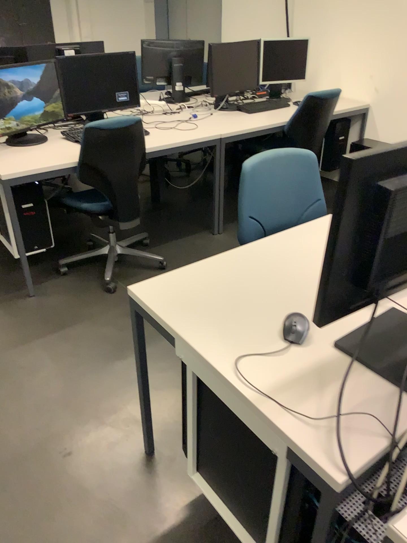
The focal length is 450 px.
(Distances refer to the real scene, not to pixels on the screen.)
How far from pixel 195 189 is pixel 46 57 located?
160 cm

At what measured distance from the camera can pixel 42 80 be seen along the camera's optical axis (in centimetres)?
275

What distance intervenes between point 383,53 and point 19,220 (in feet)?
9.93

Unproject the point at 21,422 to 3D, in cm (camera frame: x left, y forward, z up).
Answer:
(73, 182, -63)

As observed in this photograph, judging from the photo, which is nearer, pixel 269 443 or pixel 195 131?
pixel 269 443

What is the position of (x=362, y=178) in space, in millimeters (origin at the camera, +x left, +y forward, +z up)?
(-272, 768, 149)

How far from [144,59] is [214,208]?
5.19ft

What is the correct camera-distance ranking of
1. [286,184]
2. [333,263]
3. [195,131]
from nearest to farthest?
[333,263], [286,184], [195,131]

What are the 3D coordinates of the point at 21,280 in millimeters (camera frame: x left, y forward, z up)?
(1101, 2734, -87)

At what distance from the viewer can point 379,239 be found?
2.79 ft

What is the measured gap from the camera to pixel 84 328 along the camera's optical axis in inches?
92.9

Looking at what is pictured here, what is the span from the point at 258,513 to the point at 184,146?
2175 millimetres

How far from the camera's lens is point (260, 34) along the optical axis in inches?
173

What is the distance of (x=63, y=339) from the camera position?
228 centimetres

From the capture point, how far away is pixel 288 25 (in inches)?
165

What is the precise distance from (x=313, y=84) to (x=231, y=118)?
4.18 feet

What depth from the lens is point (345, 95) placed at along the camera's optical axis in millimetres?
3918

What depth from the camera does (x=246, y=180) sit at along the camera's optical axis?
1.71 metres

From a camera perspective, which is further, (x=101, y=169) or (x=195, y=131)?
(x=195, y=131)

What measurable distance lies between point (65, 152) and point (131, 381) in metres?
1.43

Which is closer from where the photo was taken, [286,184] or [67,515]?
[67,515]

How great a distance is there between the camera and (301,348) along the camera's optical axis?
1.11 metres

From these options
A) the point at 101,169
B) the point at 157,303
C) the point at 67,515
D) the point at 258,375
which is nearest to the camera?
the point at 258,375
